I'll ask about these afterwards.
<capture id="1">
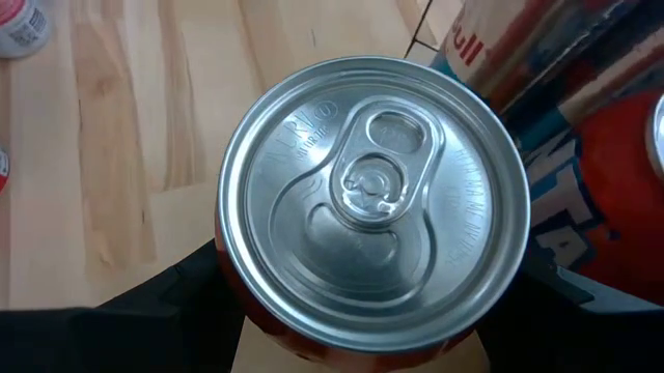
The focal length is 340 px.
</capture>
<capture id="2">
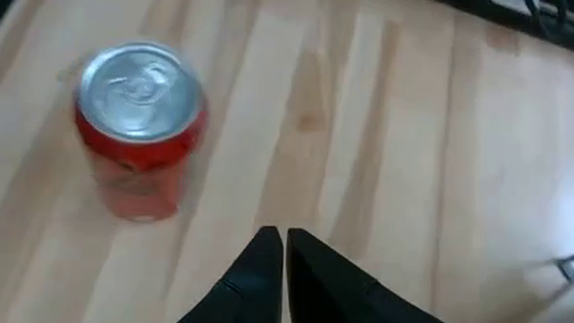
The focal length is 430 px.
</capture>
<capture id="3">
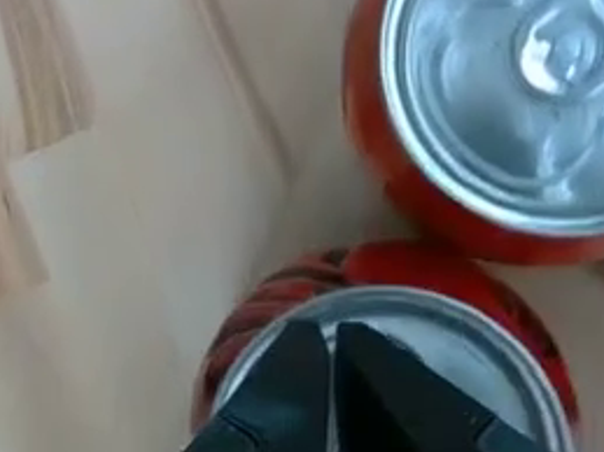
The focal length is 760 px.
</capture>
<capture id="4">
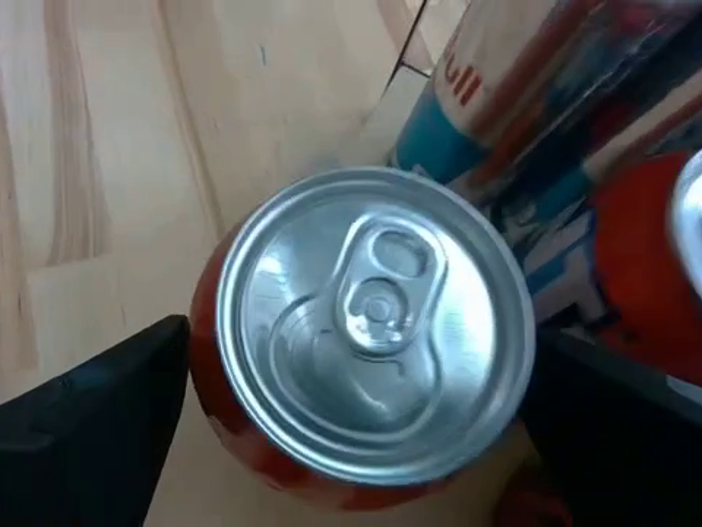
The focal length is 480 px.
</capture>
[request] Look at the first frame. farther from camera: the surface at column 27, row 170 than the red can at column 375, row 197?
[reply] Yes
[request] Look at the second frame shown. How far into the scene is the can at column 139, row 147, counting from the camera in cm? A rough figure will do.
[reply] 18 cm
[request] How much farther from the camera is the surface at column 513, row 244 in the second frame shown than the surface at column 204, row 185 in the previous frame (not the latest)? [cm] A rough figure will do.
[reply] 8 cm
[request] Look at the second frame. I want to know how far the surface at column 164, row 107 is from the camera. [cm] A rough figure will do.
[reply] 19 cm
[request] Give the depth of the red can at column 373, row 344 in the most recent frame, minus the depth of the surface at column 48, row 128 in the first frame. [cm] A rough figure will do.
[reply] -17 cm
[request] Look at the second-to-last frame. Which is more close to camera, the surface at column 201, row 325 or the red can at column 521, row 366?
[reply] The red can at column 521, row 366
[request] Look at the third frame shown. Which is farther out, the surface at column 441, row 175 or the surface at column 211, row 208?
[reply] The surface at column 211, row 208
